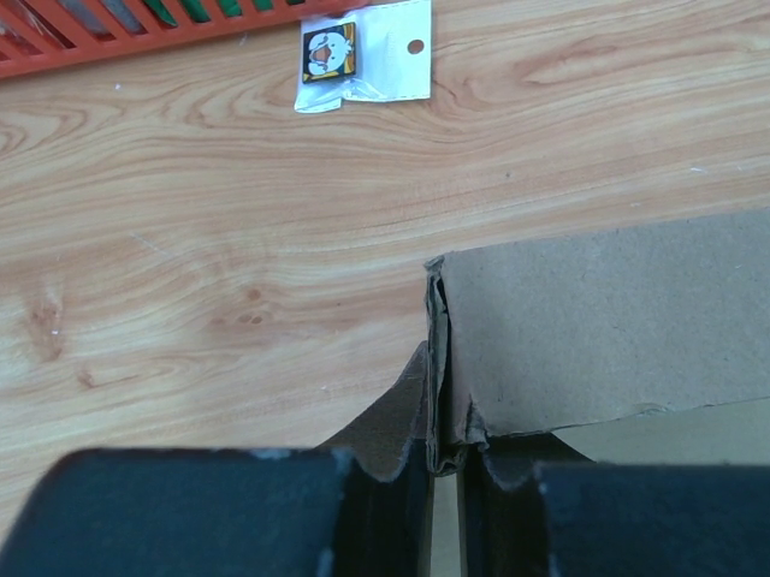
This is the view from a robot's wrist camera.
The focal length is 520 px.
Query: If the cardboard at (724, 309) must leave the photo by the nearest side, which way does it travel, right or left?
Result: right
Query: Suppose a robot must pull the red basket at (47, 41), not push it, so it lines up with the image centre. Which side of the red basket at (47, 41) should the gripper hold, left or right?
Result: right
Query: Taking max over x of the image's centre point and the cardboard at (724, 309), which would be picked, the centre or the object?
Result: the object
